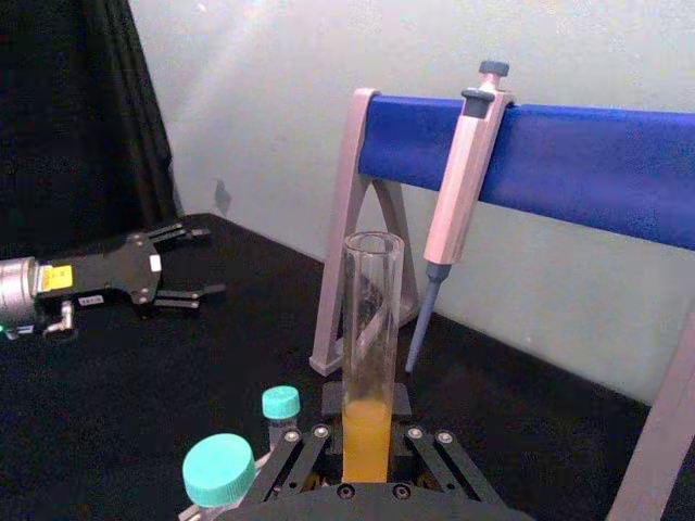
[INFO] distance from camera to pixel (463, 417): 15.2 in
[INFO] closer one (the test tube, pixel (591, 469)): the test tube
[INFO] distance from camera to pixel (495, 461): 13.5 in
